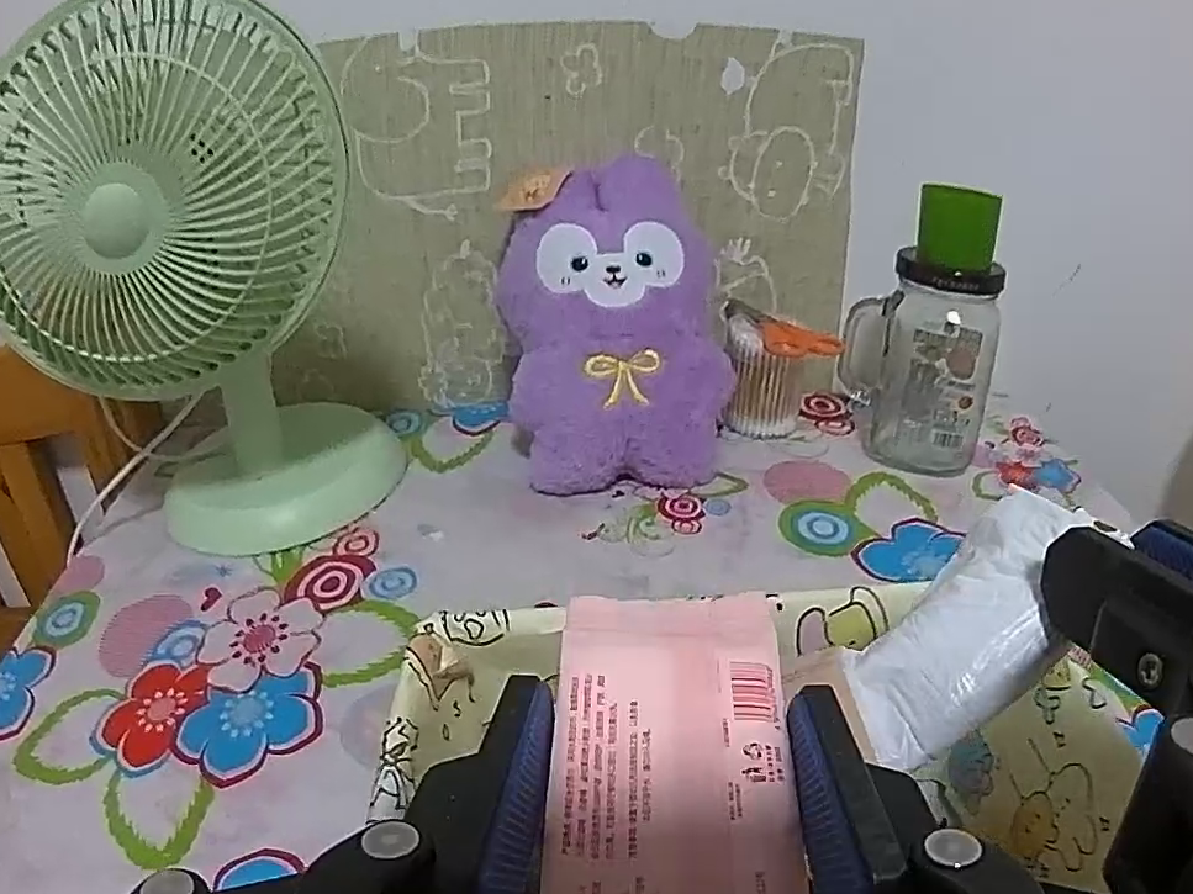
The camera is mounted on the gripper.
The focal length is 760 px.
Input: If a function returns true when its first argument is nearer the camera, does `check(the purple plush bunny, the green desk fan)` return true?
Output: No
Input: If the arm must grab whichever item is horizontally nearer the left edge of the image, which does it take, the green desk fan or the purple plush bunny?
Output: The green desk fan
Input: Right or left: which direction should I push the green desk fan to widen its gap from the photo's centre line?
Output: Left
Input: Pulled directly away from the camera, would the green desk fan lead the way ahead of the purple plush bunny?
Output: No
